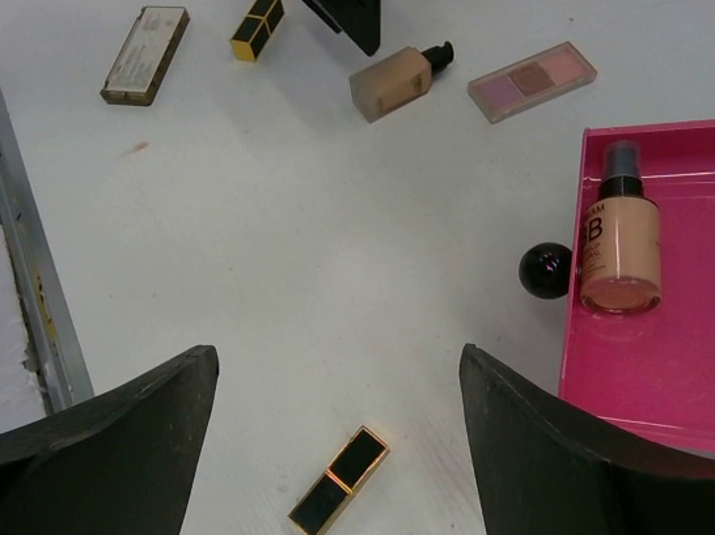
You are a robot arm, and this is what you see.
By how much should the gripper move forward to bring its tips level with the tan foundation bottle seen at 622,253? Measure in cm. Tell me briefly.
About 9.3 centimeters, forward only.
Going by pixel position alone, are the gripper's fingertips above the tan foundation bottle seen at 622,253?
No.
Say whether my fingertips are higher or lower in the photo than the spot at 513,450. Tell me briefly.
In the photo, the fingertips appear higher than the spot at 513,450.
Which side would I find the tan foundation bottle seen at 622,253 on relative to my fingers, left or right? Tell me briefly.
Right for the tan foundation bottle seen at 622,253.
